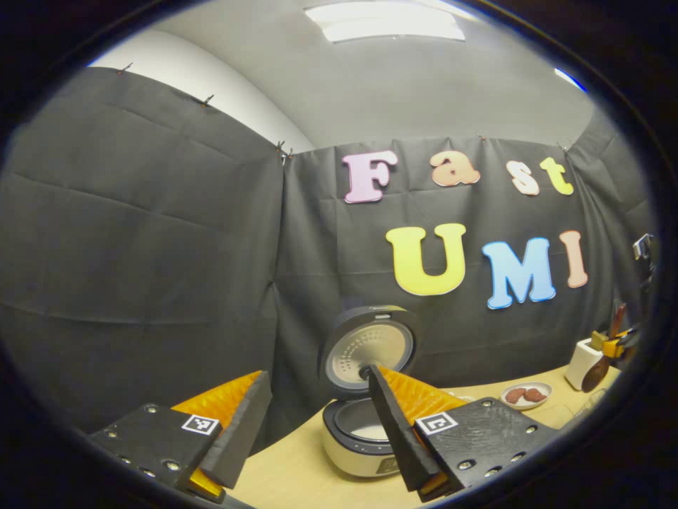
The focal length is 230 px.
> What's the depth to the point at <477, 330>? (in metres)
Approx. 0.798 metres.
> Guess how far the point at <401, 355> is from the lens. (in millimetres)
Approx. 498 millimetres.
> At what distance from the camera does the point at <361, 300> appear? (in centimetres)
Approx. 96.6 centimetres.
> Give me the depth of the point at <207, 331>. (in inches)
Approx. 27.0 inches.
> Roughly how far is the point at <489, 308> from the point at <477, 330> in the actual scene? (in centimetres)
Approx. 12.0 centimetres.
